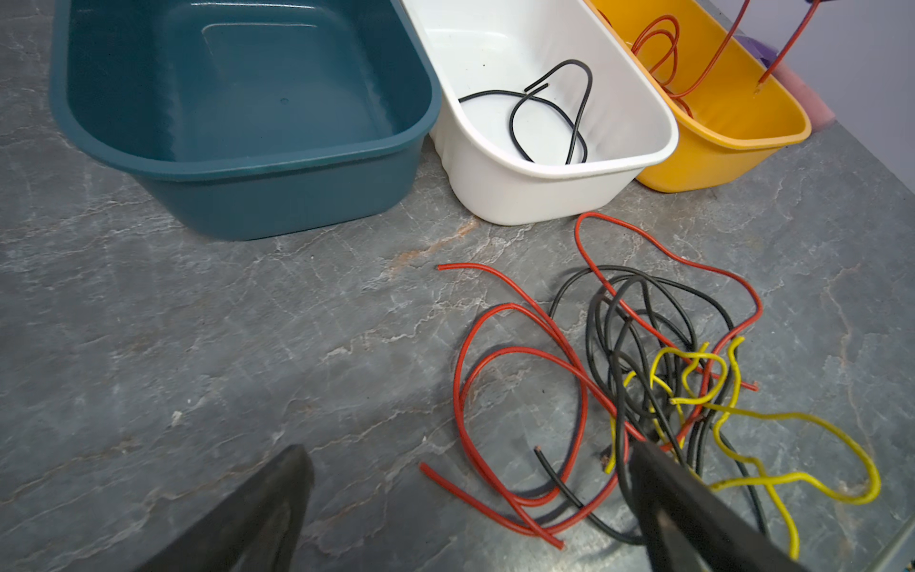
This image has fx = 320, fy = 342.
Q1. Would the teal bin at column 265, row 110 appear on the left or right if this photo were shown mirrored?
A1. right

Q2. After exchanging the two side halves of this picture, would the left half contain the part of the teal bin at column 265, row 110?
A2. no

